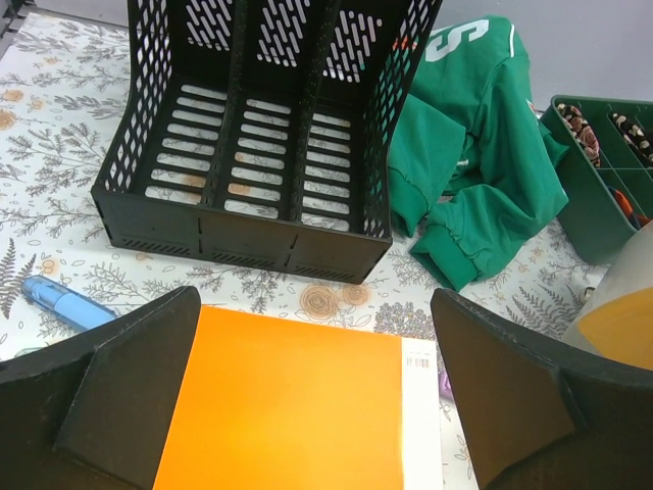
Please identify which of pixel [508, 56] and the blue pen at [66, 301] is nearest the camera.
Answer: blue pen at [66, 301]
Please identify which of pixel [58, 31] and the orange folder at [286, 408] is nearest the camera.
Answer: orange folder at [286, 408]
Please identify which of pixel [120, 341] and pixel [651, 245] is nearest the camera.
Answer: pixel [120, 341]
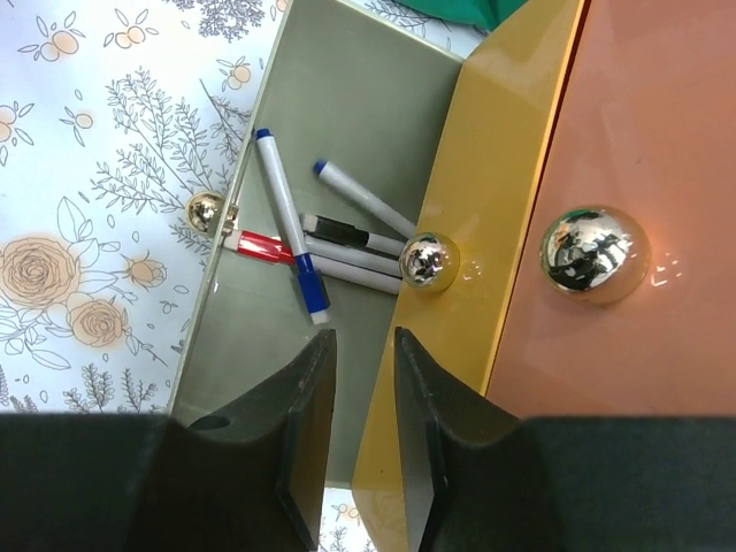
Please identify which of the yellow drawer at [496, 173] and the peach drawer at [656, 138] is nearest the camera.
Answer: peach drawer
Please identify which of pixel [683, 229] and pixel [339, 158] is nearest the camera.
Answer: pixel [683, 229]
Please identify which of pixel [570, 60] and pixel [107, 255] is nearest the camera.
Answer: pixel [570, 60]
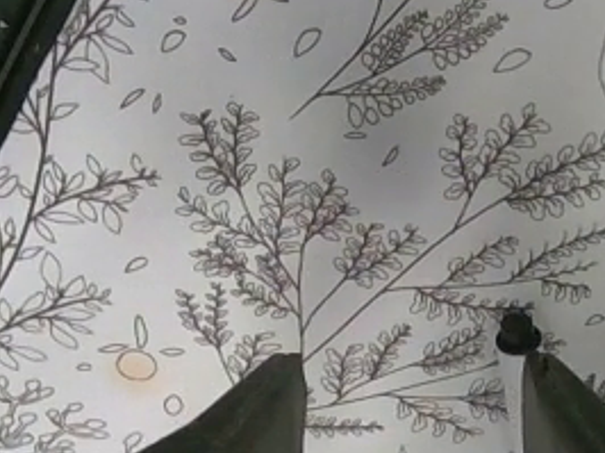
Please identify which of pixel [23, 353] and pixel [578, 19] is nearest the camera.
Answer: pixel [578, 19]
Please identify which of pixel [517, 365] and pixel [319, 108] is nearest the camera.
Answer: pixel [319, 108]
Please identify which of pixel [287, 381] and pixel [289, 349] is nearest the camera.
Answer: pixel [287, 381]
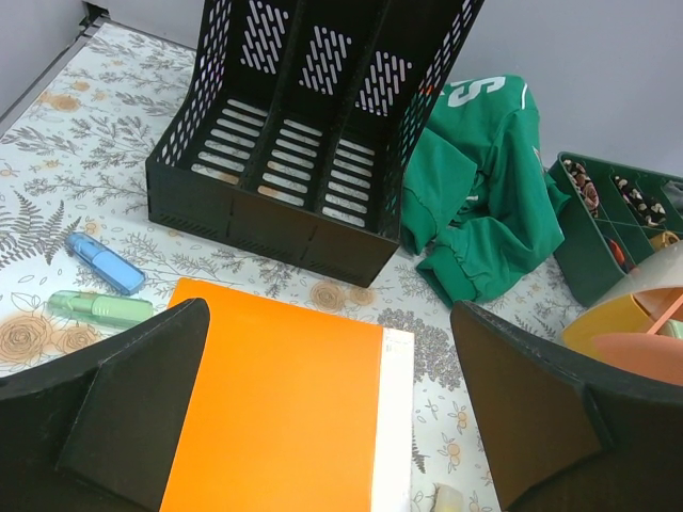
Please identify which of the green highlighter at [97, 307] and pixel [672, 134] is nearest the camera.
Answer: green highlighter at [97, 307]
Please identify which of the desk at [64, 160] and the blue highlighter at [105, 262] is nearest the camera.
Answer: blue highlighter
Please identify which of pixel [353, 404] and the shirt at [479, 181] is nearest the camera.
Answer: pixel [353, 404]
